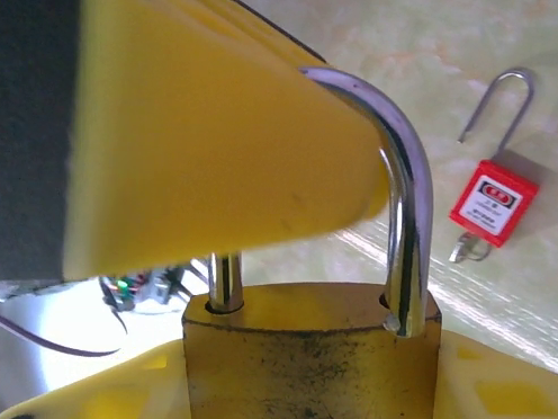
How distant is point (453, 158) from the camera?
0.303m

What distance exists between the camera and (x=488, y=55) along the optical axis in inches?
10.99

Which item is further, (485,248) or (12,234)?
(485,248)

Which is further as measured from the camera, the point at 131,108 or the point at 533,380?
the point at 533,380

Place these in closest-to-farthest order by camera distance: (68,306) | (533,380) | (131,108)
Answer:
(131,108)
(533,380)
(68,306)

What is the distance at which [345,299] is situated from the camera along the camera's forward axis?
87mm

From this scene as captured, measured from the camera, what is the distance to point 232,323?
8.0cm

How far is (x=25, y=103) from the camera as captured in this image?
0.171 ft

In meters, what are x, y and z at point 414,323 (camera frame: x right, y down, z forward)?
(0.024, 0.020, 0.076)

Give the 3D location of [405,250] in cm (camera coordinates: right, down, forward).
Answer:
(2.1, 0.7, 7.2)

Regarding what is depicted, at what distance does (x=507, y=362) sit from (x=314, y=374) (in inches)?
1.34

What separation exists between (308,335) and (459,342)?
32mm

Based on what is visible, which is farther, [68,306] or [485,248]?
[68,306]

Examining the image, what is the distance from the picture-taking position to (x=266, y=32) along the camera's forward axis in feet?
0.278

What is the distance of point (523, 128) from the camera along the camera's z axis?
0.897 ft

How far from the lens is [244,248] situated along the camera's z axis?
0.177ft

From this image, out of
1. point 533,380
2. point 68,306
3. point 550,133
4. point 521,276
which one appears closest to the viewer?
point 533,380

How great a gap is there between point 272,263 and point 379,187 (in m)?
0.362

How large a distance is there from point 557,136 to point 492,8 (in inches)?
3.70

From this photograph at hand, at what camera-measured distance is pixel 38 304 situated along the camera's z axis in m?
0.729

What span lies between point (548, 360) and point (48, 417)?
0.313 metres

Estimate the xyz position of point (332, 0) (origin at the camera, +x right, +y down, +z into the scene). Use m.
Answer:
(0.043, -0.168, 0.342)

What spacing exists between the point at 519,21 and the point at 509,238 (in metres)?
0.141
